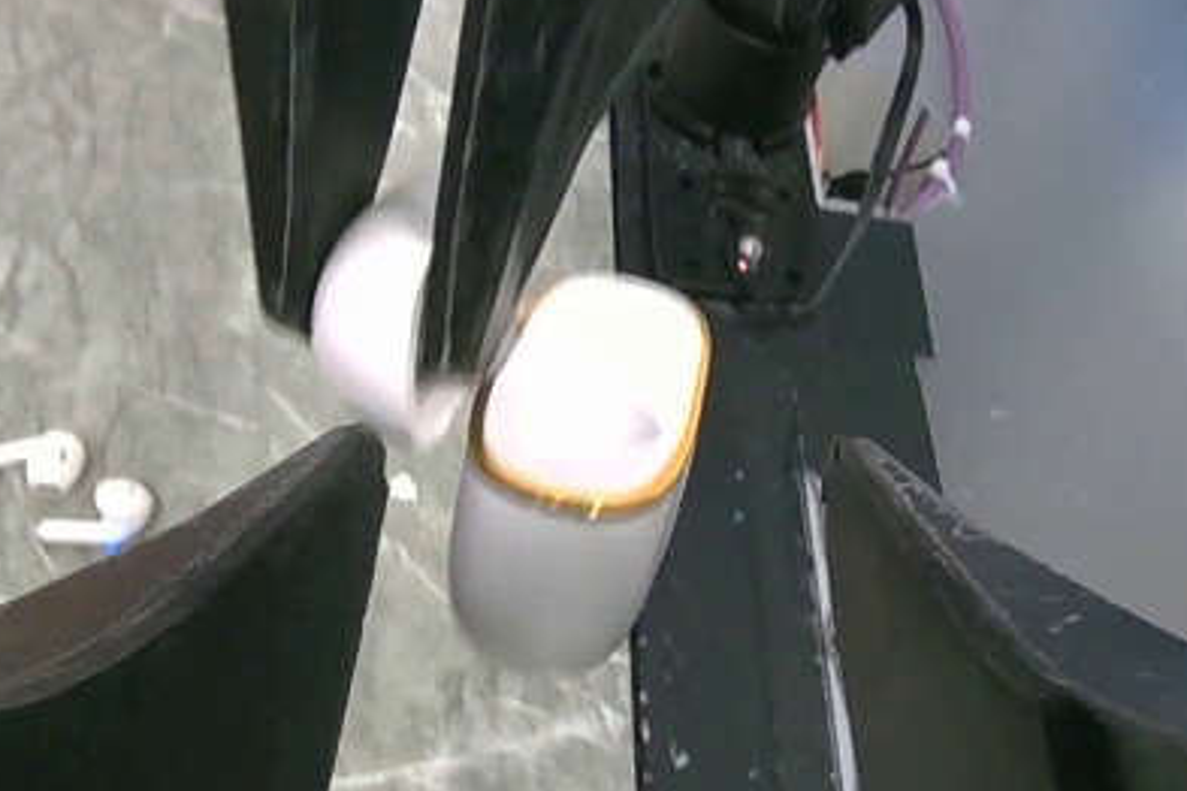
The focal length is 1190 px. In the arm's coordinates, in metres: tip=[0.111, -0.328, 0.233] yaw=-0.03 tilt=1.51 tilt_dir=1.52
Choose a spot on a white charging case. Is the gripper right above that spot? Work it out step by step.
White charging case: pixel (572, 466)
Spot straight below the gripper: (601, 461)
Error right in the image ≈ -0.008 m
Error up in the image ≈ -0.017 m
Image right, in the arm's axes = (cos(yaw), sin(yaw)) = (cos(-0.03), sin(-0.03)) = (1.000, -0.030)
Image up, in the arm's axes = (-sin(yaw), cos(yaw)) = (0.030, 1.000)
Move = error right · image right + error up · image up = -0.008 · (1.000, -0.030) + (-0.017) · (0.030, 1.000) = (-0.009, -0.017) m
New position = tip + move = (0.111, -0.328) + (-0.009, -0.017) = (0.102, -0.345) m
Distance to move = √((-0.009)² + (-0.017)²) = 0.019 m
Lined up (within 0.02 m)? 0.019 < 0.02, so yes
